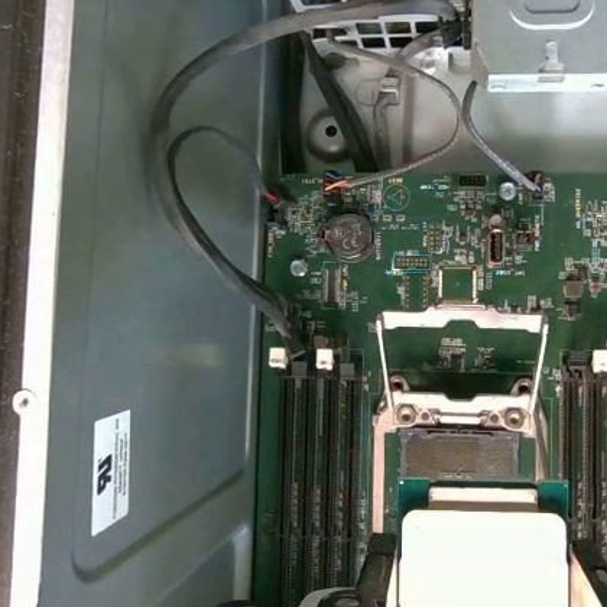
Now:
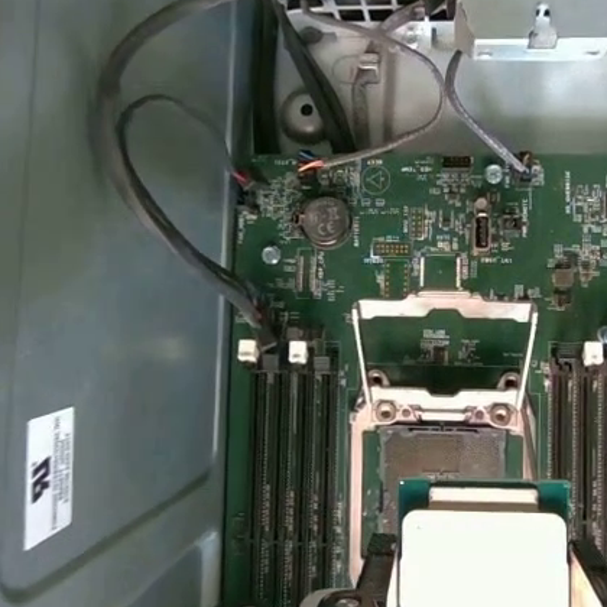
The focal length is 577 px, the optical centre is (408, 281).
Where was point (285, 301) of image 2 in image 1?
[312, 311]
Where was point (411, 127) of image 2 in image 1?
[429, 148]
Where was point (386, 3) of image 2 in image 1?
[406, 32]
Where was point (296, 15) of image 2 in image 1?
[322, 43]
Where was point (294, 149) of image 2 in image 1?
[319, 168]
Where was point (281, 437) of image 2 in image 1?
[308, 438]
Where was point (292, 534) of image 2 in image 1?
[319, 529]
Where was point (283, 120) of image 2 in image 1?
[309, 140]
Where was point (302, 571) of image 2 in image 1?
[328, 564]
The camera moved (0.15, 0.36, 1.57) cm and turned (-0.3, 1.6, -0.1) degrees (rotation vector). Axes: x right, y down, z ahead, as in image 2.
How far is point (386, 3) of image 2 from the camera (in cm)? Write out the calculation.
Match in image 1: (406, 32)
Lens distortion: small
Corrected for the turn = (406, 32) rotated by (0.3, -1.6, 0.1) degrees = (390, 28)
Shift in y = 28 - 3 = 25 px
Pixels from centre = 28 - 281 = -253 px
Depth = (focal length * move down - pixels from centre * move ahead) / shift = (577 * 0.36 - (-253) * 1.57) / 25 = (207.72 - (-397.21)) / 25 = 604.93 / 25 = 24.2 cm
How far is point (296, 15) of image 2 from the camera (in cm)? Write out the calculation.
Match in image 1: (322, 43)
Lens distortion: small
Corrected for the turn = (322, 43) rotated by (0.3, -1.6, 0.1) degrees = (306, 38)
Shift in y = 38 - 15 = 23 px
Pixels from centre = 38 - 281 = -243 px
Depth = (focal length * move down - pixels from centre * move ahead) / shift = (577 * 0.36 - (-243) * 1.57) / 23 = (207.72 - (-381.51)) / 23 = 589.23 / 23 = 25.6 cm
